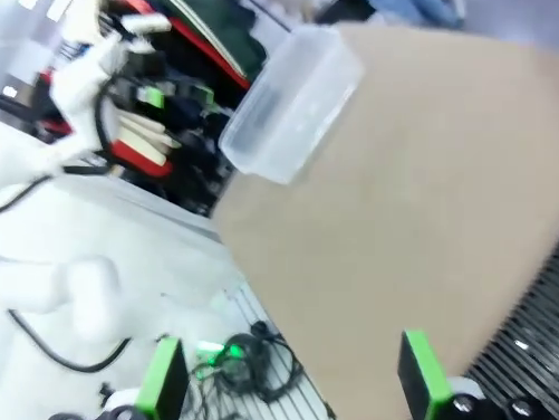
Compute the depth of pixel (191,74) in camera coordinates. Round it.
179 cm.
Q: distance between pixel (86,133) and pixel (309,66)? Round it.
50 cm.
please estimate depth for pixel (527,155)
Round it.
43 cm.
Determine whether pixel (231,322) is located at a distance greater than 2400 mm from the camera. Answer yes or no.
No.
